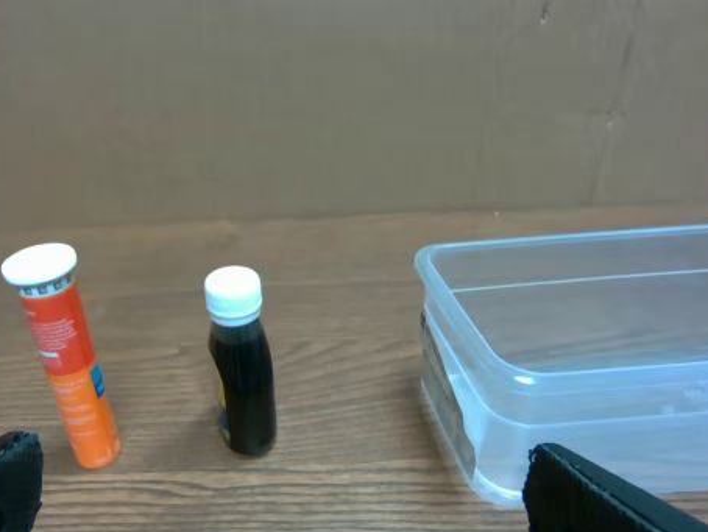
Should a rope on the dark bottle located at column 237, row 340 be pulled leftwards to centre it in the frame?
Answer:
No.
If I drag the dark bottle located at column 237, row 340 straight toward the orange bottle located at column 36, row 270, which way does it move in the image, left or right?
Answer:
Left.
